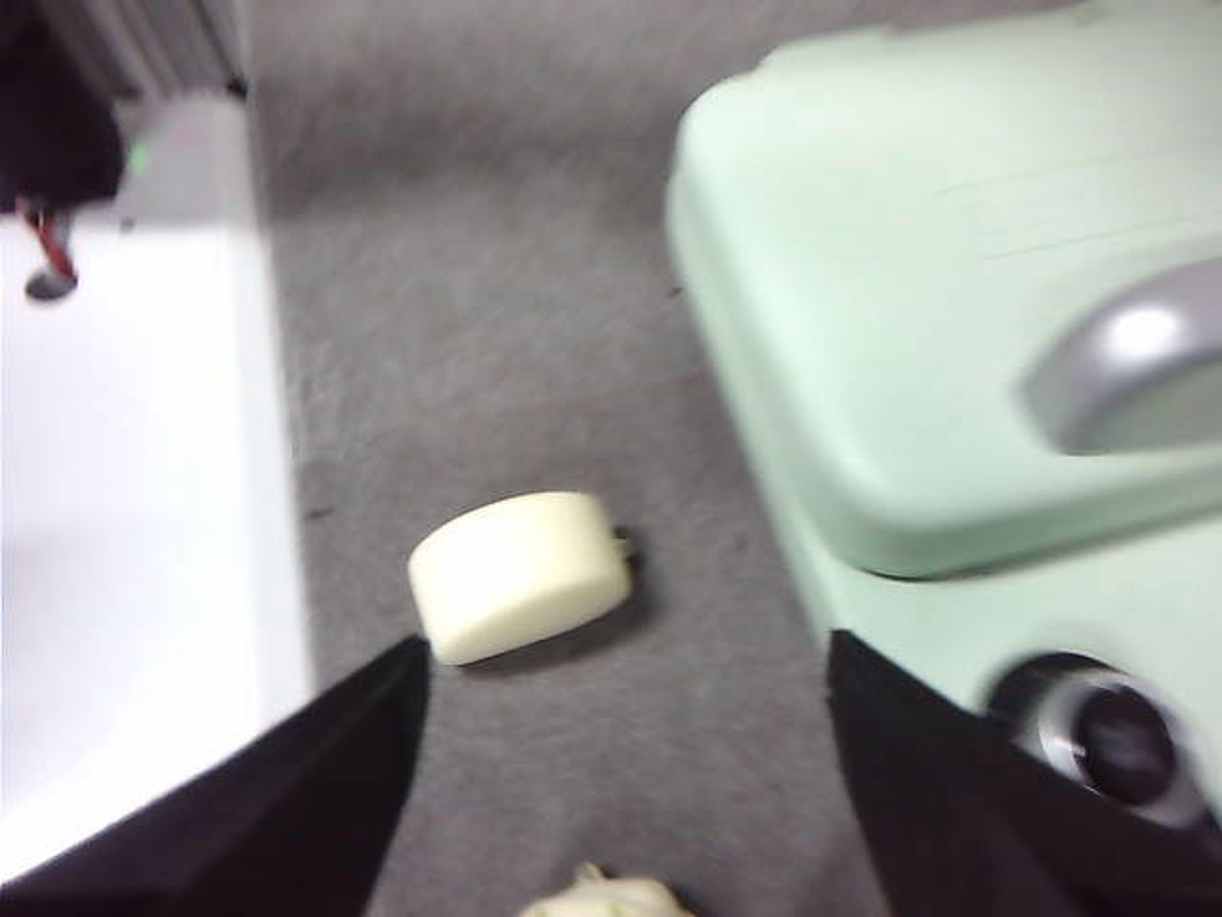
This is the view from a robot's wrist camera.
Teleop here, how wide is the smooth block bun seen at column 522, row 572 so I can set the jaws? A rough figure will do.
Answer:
44 millimetres
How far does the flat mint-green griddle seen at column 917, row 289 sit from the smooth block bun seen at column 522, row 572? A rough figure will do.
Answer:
131 millimetres
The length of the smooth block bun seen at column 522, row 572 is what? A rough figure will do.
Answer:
65 millimetres
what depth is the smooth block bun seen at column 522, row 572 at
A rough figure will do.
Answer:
243 millimetres
